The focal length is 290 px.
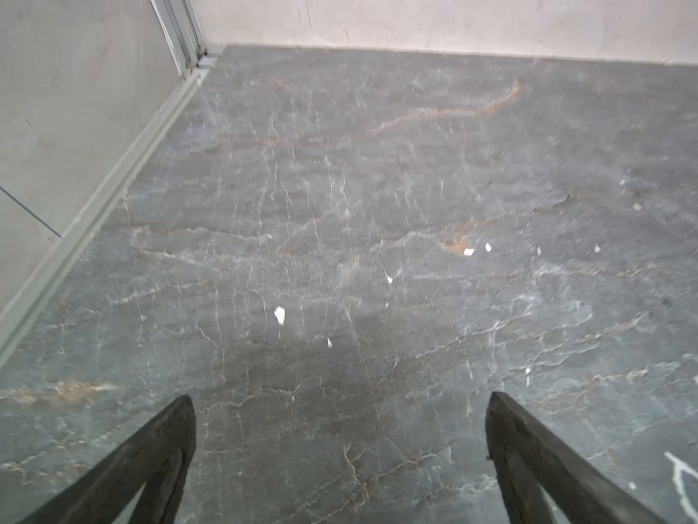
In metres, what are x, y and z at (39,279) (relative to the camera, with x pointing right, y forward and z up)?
(-0.249, 0.228, -0.013)

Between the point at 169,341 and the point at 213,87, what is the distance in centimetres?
28.1

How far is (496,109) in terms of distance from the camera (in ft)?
0.964

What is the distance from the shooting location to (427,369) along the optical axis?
0.164m

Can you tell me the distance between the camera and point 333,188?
0.235 meters

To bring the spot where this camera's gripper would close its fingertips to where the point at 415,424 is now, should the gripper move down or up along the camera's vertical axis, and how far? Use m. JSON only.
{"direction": "down", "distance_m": 0.028}

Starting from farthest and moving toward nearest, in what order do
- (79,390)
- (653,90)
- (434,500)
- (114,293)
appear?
(653,90) > (114,293) > (79,390) > (434,500)

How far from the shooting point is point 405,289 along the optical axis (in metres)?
0.189

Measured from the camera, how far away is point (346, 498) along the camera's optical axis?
0.135 meters

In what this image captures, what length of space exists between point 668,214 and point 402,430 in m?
0.248

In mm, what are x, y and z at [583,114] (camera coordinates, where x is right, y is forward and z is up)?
(231, 290, 136)

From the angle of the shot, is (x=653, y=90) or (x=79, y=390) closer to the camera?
(x=79, y=390)

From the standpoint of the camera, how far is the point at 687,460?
0.473 ft

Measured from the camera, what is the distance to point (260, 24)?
14.22 inches

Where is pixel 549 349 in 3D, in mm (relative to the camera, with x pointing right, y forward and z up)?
(113, 170, -46)

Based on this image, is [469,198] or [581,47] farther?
[581,47]

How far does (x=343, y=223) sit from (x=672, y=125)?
1.076ft

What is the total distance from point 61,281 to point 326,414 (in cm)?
19.7

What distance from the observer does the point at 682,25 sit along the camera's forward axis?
0.330 meters

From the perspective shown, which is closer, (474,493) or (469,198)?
(474,493)

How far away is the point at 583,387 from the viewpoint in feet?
0.525

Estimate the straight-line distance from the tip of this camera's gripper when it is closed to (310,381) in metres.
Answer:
0.068

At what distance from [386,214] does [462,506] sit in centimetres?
16.2

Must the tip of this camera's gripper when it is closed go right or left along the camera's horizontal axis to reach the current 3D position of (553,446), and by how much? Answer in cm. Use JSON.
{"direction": "right", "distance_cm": 5.2}

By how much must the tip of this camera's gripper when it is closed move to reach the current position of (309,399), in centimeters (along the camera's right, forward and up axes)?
(-1.8, 6.0, -1.9)

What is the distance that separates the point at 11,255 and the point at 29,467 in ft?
0.538

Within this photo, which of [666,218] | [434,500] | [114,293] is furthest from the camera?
[666,218]
